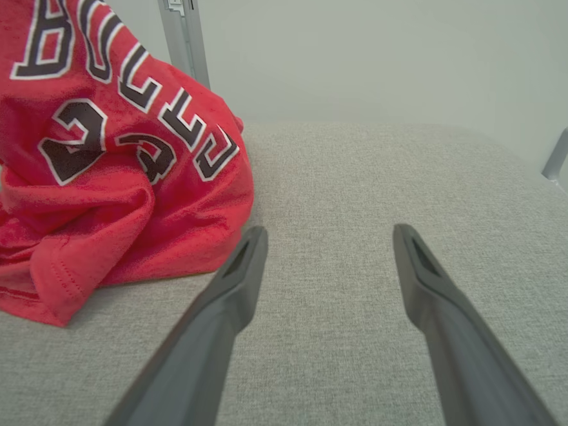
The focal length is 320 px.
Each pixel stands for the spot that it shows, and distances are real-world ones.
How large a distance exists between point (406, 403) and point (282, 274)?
10.6cm

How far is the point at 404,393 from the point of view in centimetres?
16.3

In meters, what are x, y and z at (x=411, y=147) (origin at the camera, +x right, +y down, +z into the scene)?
(0.157, -0.081, 0.378)

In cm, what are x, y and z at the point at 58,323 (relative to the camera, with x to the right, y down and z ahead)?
(-13.1, 6.4, 19.5)

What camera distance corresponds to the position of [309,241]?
9.65 inches

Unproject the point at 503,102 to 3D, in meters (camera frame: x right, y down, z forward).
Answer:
(0.560, -0.282, 0.744)

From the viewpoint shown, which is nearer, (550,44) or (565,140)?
(550,44)

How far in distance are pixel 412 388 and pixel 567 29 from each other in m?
0.911

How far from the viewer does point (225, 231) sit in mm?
226

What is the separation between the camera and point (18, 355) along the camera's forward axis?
18.5 cm

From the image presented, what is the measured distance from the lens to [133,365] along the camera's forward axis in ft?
0.590

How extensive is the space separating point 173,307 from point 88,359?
0.164ft

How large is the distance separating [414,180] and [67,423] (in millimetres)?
316

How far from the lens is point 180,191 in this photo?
0.222 metres

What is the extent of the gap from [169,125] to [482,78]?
2.621ft

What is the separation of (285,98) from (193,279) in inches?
24.93

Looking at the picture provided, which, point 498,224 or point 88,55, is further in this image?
point 498,224

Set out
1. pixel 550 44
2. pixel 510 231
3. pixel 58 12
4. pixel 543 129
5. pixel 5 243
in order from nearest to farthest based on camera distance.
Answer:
pixel 58 12
pixel 5 243
pixel 510 231
pixel 550 44
pixel 543 129

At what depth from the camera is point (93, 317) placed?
0.201 meters

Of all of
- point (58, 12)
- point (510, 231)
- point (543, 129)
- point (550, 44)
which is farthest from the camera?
point (543, 129)

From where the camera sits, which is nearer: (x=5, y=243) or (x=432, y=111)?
(x=5, y=243)

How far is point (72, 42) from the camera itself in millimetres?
185

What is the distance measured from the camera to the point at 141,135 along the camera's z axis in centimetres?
20.5
